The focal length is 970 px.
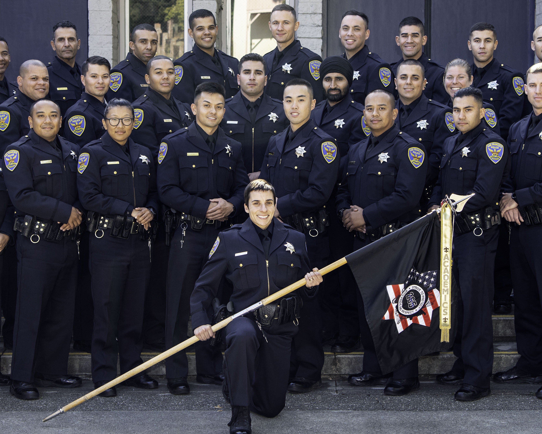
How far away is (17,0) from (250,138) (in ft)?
16.0

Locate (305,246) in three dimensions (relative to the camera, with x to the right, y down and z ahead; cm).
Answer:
(23, 19, 639)

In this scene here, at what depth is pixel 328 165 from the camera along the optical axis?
674 cm

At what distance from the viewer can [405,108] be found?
7.45 meters

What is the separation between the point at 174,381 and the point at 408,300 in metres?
1.73

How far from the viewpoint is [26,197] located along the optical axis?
6494 millimetres

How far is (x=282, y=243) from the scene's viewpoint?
619cm

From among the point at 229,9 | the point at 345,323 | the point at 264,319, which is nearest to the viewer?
the point at 264,319

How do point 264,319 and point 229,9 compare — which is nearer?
point 264,319

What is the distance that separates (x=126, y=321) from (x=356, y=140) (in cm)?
221

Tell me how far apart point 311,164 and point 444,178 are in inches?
36.3

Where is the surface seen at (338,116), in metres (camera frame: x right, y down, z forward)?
(0.52, -0.78, 7.52)

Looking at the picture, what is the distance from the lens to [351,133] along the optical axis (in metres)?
7.46

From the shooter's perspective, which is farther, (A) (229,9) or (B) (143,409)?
(A) (229,9)

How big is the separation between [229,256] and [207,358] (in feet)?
3.57

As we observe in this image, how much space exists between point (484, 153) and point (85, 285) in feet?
10.1

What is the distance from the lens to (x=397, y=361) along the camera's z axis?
20.3ft

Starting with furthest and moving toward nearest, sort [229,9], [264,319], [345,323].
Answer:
[229,9]
[345,323]
[264,319]

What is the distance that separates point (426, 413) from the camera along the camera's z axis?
615cm

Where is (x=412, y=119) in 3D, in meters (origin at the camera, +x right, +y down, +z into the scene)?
(1.06, -0.73, 7.33)

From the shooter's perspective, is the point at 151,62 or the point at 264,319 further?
the point at 151,62

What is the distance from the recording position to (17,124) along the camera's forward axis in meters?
7.40

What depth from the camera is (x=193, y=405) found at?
640cm
